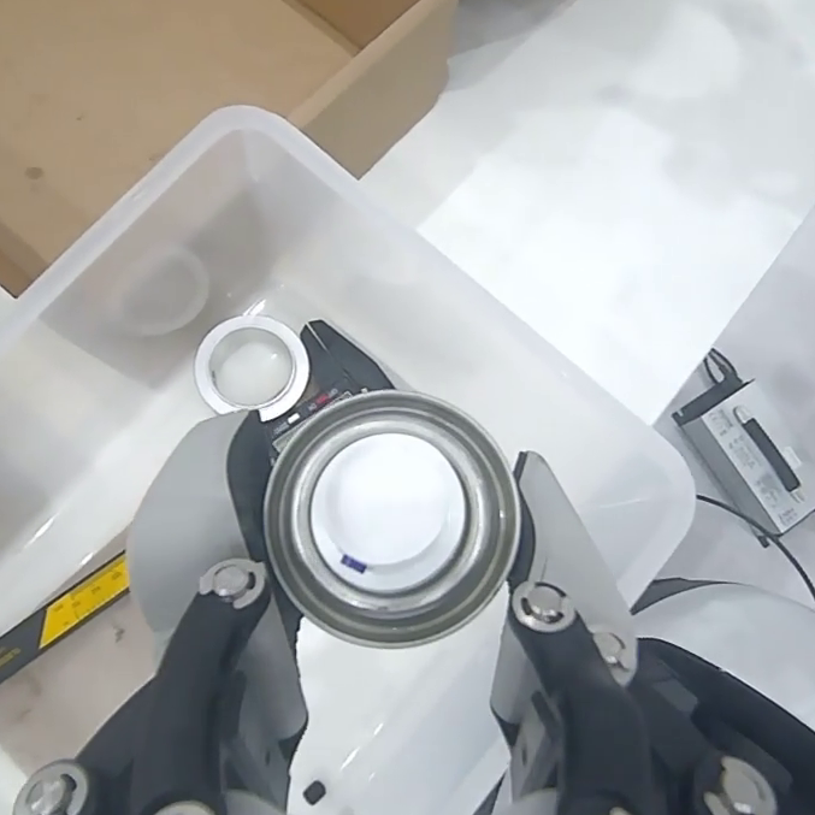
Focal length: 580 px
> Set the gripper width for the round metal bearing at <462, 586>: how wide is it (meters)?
0.050 metres.
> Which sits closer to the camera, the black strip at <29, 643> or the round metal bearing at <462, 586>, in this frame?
The round metal bearing.
